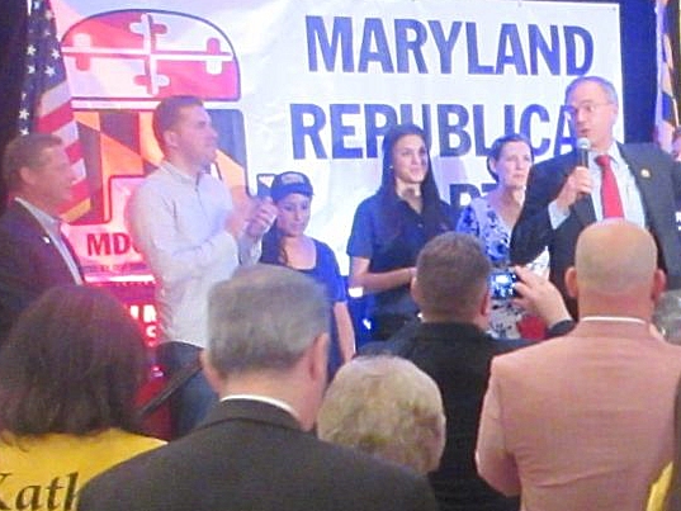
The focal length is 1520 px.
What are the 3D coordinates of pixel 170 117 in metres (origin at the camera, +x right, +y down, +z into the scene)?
(-0.53, -0.44, 4.79)

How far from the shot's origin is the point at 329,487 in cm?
180

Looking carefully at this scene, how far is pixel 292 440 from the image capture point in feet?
6.06

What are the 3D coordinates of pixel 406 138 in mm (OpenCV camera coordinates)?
(229, -405, 5270)

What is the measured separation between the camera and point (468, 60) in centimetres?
579

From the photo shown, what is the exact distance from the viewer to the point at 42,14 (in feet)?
15.5

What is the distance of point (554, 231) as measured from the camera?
16.2ft

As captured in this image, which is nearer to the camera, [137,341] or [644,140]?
[137,341]

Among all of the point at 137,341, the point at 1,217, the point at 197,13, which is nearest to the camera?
the point at 137,341

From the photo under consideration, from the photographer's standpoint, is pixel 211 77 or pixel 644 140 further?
pixel 644 140

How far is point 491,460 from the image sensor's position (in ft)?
8.44

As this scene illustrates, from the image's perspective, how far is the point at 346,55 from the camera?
549 cm

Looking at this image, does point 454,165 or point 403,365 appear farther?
point 454,165

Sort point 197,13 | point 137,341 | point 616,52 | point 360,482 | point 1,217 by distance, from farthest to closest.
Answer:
point 616,52 → point 197,13 → point 1,217 → point 137,341 → point 360,482

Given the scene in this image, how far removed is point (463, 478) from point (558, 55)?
10.9 ft

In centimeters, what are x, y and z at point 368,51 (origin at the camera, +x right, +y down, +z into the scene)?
(10, -75, 556)

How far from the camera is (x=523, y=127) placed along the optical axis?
5876 mm

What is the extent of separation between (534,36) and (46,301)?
385cm

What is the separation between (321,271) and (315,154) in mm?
456

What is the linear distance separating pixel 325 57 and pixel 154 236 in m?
1.11

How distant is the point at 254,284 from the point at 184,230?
2767mm

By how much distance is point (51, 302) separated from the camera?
237 centimetres

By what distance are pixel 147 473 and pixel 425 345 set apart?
3.93 ft
